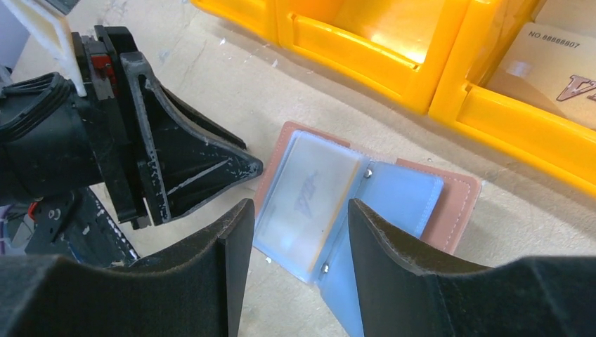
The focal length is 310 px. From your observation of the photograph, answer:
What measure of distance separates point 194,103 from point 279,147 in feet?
0.381

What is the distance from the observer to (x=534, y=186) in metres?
0.170

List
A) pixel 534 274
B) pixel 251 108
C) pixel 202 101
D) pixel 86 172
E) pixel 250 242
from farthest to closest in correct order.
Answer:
pixel 202 101, pixel 251 108, pixel 86 172, pixel 250 242, pixel 534 274

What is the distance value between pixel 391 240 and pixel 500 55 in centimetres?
15.7

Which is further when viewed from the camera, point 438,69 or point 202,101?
point 202,101

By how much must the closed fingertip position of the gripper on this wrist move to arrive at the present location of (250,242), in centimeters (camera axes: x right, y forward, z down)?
(-2.2, -1.3, 1.6)

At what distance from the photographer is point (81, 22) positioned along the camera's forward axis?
1.399ft

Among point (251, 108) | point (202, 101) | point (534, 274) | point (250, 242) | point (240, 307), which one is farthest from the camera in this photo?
point (202, 101)

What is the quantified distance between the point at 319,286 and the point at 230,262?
0.130 meters

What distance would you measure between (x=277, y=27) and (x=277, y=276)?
0.183 metres

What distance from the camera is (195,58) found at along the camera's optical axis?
309mm

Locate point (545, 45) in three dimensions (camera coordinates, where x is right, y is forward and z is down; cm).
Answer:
(13.9, 17.4, -7.4)

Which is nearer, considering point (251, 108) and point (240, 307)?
point (240, 307)

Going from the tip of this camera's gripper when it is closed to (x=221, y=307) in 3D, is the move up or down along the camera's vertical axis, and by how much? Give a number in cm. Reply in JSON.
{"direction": "down", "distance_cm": 2.4}

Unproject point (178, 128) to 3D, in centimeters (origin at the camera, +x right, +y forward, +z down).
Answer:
(-7.2, 17.5, -2.6)

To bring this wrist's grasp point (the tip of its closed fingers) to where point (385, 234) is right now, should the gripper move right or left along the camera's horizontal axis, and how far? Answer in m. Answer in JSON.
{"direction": "right", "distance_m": 0.027}

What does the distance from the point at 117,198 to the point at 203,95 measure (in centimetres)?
15.9

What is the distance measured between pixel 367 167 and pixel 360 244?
0.093m

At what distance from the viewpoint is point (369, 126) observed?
21.8 cm

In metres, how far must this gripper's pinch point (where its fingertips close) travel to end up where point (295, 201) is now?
0.073

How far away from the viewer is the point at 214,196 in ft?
0.708

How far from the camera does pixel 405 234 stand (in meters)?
0.098

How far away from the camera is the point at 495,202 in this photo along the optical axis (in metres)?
0.177

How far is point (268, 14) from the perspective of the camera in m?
0.210

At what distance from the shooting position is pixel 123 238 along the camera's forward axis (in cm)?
31.8

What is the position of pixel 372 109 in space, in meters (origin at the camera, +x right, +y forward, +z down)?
(0.049, 0.219, -0.046)

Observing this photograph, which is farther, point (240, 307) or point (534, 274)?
point (240, 307)
